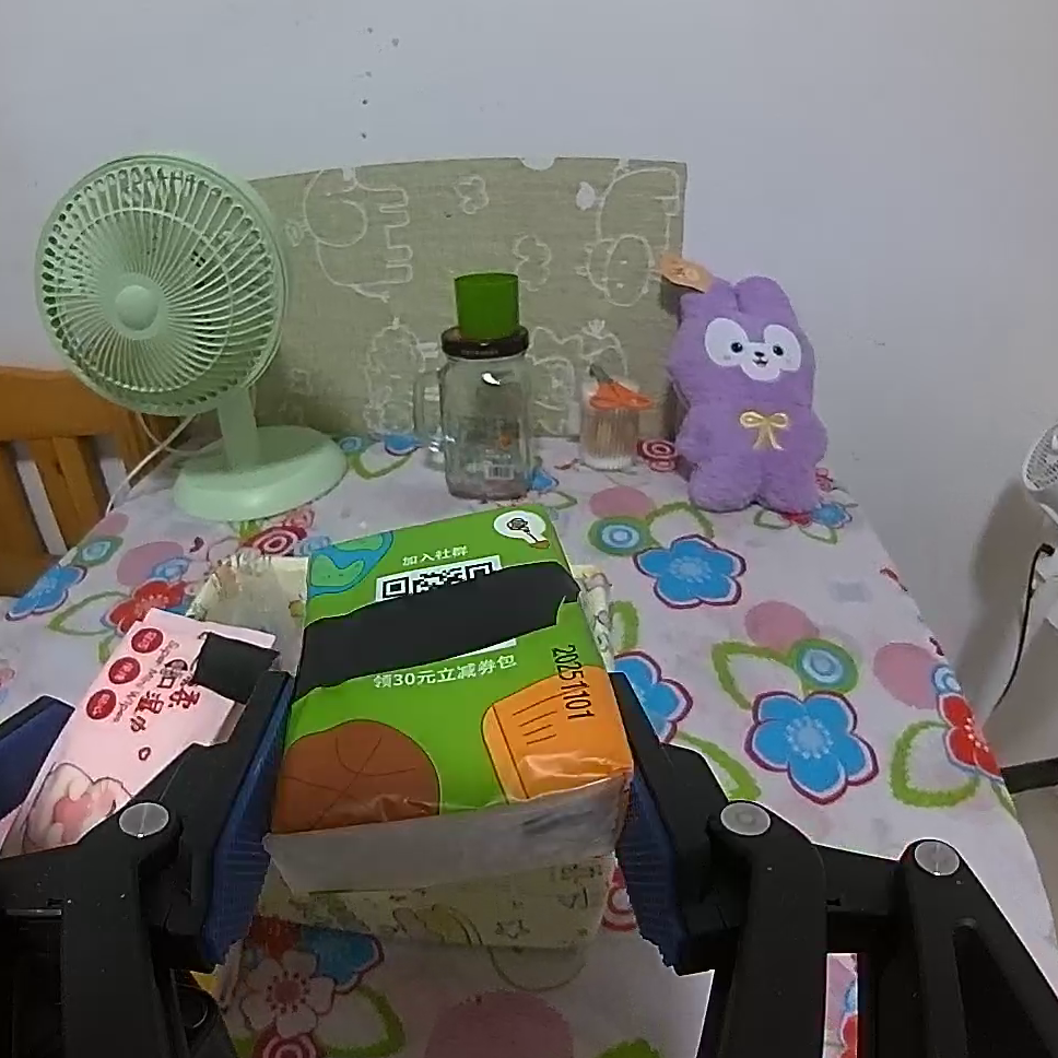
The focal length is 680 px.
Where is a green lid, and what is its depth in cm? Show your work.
Location: (488, 300)
Edge pixels: (486, 272), (488, 340)
Size in pixels = √((488 − 486)² + (340 − 272)²) = 68 px
Actual size ≈ 5.4 cm
Depth = focal length × actual size ÷ size in pixels = 680 × 5.4 ÷ 68 = 54.0 cm
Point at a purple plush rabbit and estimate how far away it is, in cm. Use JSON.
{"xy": [742, 353], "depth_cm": 52.1}
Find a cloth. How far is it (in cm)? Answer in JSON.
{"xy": [773, 645], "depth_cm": 39.0}
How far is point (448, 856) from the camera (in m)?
0.09
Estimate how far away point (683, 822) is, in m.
0.07
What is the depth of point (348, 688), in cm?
10.4
